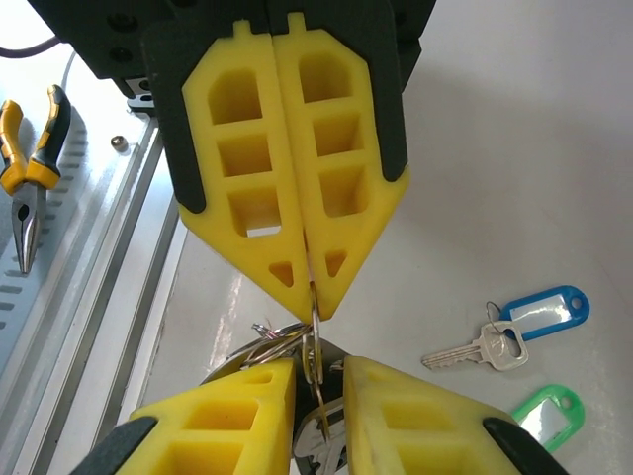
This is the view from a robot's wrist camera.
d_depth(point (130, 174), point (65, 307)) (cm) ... 4.0
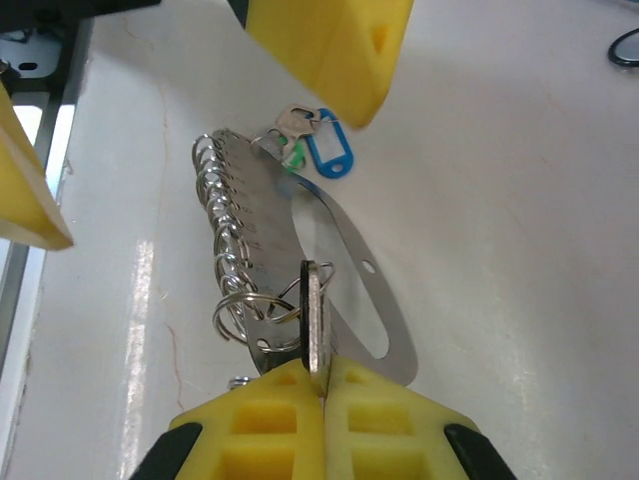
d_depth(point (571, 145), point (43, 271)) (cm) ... 4.5
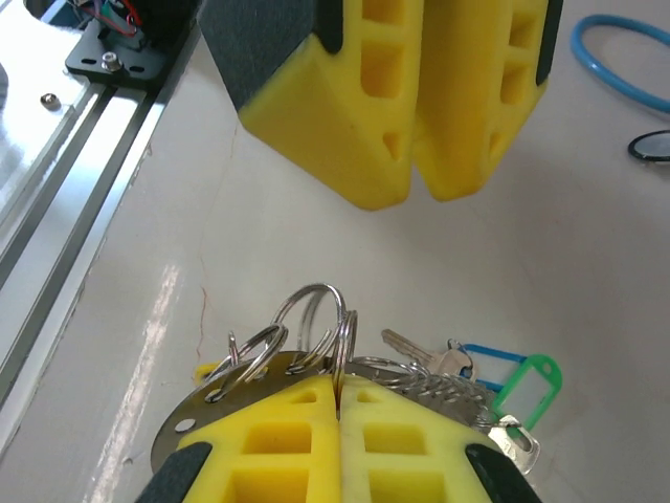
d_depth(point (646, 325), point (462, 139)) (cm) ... 13.7
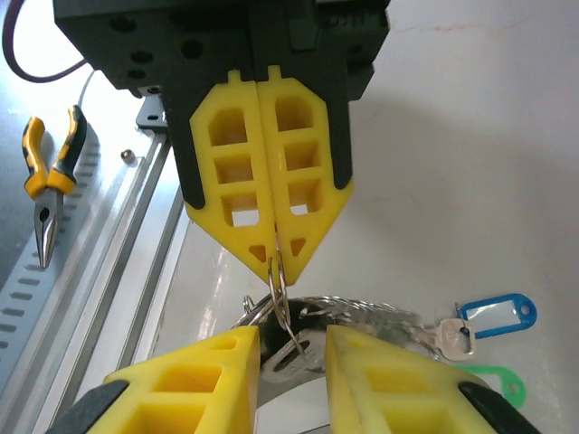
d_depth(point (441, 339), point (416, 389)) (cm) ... 14.7
